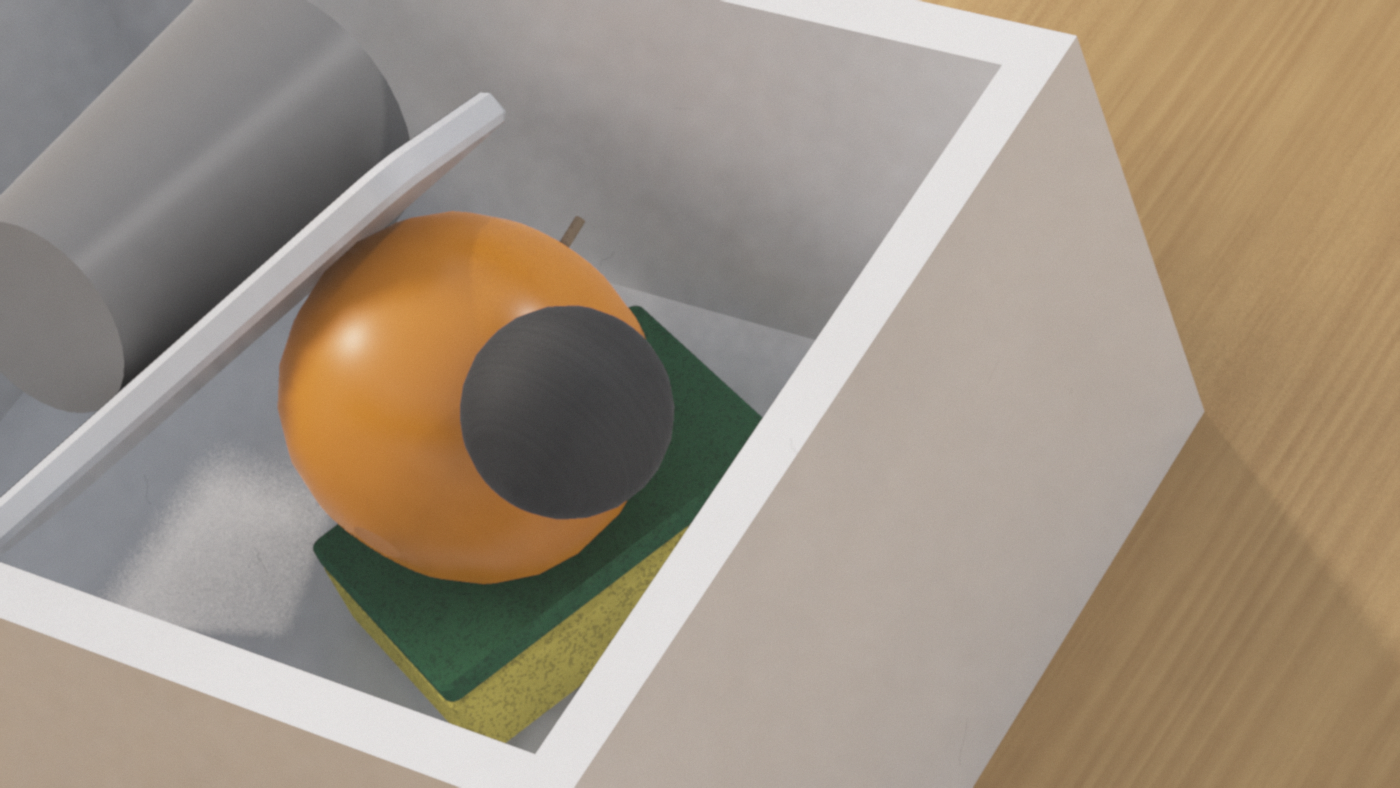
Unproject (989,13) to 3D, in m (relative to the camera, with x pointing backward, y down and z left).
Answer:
(-1.031, -0.093, -0.071)

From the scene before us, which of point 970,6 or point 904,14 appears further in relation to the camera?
point 970,6

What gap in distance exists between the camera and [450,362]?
86.0 centimetres

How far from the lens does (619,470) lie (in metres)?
0.828

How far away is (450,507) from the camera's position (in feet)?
2.846

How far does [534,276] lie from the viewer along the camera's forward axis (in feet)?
2.864

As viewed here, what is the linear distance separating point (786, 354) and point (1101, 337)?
0.369ft

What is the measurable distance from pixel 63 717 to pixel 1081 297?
0.226 metres

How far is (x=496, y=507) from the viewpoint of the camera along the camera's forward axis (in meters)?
0.868

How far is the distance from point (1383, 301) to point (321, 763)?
27.7 centimetres

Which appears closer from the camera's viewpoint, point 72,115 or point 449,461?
point 449,461

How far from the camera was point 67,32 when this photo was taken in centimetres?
102.8

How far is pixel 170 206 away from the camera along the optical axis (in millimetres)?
897

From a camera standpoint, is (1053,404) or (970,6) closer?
(1053,404)

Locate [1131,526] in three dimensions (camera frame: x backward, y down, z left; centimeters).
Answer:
(-91.4, 2.9, -9.4)

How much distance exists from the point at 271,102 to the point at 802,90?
4.63 inches

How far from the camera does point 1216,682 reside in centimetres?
88.2
